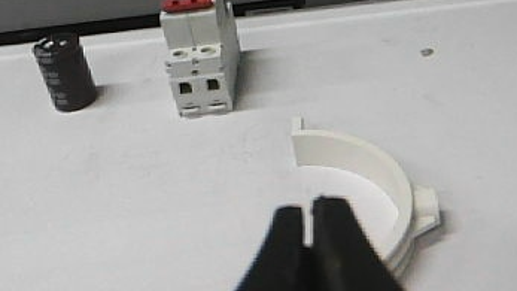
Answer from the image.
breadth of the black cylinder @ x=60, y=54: 2.8 cm
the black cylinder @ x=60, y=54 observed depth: 47.8 cm
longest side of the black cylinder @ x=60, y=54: 5.3 cm
